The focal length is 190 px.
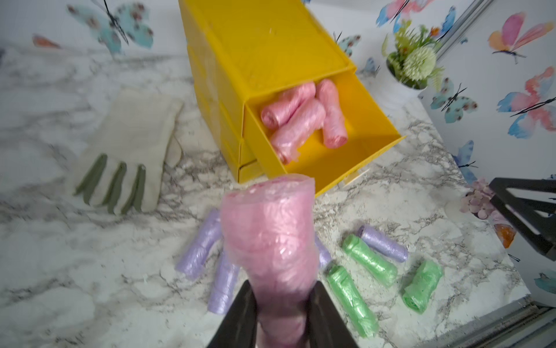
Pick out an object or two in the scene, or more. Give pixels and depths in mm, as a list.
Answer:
- pink roll (270,229): 71 mm

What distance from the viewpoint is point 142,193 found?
0.342 metres

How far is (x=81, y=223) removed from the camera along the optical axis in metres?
0.312

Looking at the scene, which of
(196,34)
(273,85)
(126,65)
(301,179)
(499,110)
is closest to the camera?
(301,179)

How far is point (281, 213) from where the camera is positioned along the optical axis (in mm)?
72

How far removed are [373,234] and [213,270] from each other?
0.307m

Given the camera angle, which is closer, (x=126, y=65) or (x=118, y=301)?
(x=118, y=301)

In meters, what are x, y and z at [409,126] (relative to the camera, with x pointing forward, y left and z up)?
(0.595, -0.391, 0.146)

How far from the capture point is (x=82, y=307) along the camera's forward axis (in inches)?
10.83

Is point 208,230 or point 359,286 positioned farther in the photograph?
point 359,286

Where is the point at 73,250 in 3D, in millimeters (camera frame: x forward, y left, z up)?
(297, 317, -103)

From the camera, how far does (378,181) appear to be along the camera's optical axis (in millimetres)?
484

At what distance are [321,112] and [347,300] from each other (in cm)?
29.2

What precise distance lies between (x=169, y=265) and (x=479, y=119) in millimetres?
870

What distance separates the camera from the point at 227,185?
1.284 ft

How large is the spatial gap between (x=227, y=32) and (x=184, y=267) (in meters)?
0.308

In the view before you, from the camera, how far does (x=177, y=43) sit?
48.9 cm

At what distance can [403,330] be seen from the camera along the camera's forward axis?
0.364 metres
